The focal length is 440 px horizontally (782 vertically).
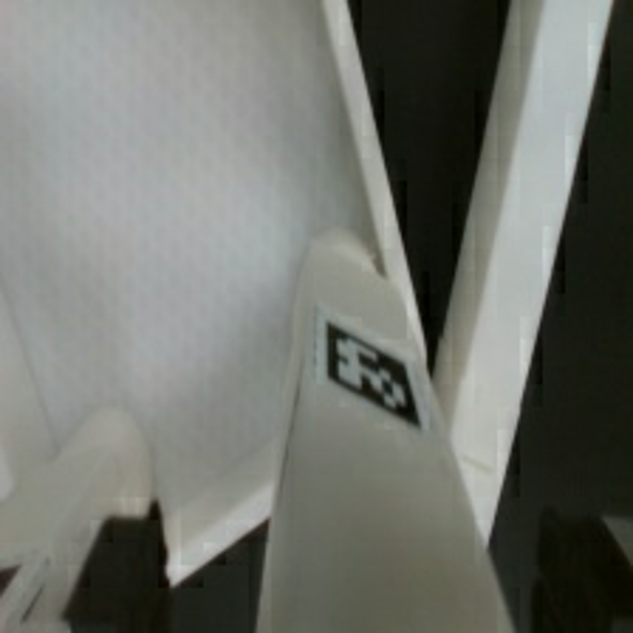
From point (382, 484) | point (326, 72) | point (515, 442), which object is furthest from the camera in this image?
point (515, 442)

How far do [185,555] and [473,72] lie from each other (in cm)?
15.3

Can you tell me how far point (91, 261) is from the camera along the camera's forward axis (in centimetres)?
17.9

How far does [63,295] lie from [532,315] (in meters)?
0.178

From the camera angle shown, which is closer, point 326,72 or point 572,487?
point 326,72

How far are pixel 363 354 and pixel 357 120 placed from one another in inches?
2.32

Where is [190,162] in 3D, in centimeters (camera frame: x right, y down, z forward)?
(-5.1, -3.3, 17.4)

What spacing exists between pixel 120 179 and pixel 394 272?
4.24 inches

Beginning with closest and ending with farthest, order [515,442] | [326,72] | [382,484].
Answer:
[382,484]
[326,72]
[515,442]

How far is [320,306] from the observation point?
4.45 inches

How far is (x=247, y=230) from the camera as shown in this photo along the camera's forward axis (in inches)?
6.97

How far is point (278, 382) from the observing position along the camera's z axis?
18.5 cm

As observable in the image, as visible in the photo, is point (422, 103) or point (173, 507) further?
point (173, 507)

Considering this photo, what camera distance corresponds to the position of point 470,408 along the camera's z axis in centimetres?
15.7

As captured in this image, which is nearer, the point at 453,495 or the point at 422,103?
the point at 453,495

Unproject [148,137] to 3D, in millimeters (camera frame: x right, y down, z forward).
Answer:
(-66, -38, 172)

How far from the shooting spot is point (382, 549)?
0.066 metres

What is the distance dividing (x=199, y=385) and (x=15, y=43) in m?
0.099

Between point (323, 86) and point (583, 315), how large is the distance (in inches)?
4.64

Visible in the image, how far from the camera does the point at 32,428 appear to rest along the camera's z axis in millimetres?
183

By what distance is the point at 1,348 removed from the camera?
174 mm

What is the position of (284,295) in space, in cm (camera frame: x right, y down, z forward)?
(-1.5, -0.4, 18.0)

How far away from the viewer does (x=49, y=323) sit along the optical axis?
0.596ft
